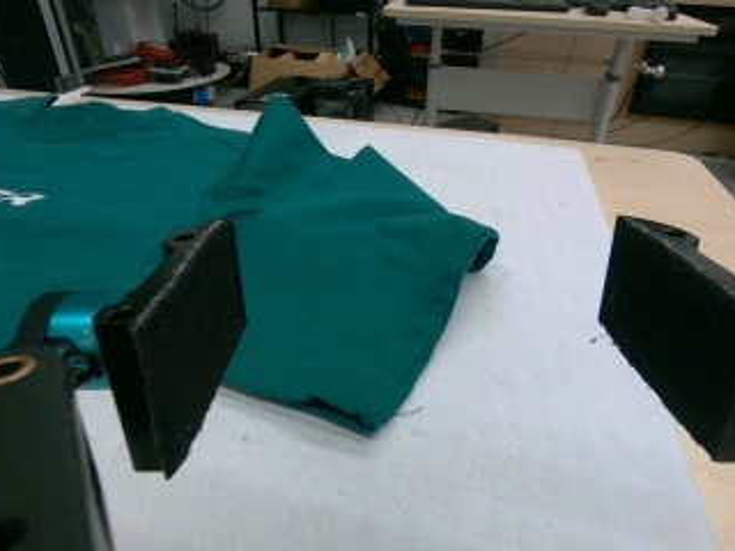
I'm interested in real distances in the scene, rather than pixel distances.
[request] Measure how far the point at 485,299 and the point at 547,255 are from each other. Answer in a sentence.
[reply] That's roughly 5.5 cm.
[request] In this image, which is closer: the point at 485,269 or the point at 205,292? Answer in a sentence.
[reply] It's the point at 205,292.
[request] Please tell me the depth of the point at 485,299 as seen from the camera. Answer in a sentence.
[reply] That's 22.0 cm.
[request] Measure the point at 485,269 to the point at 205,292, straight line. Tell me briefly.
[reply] Roughly 17.2 cm.
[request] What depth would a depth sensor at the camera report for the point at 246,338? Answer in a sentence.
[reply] It's roughly 19.3 cm from the lens.
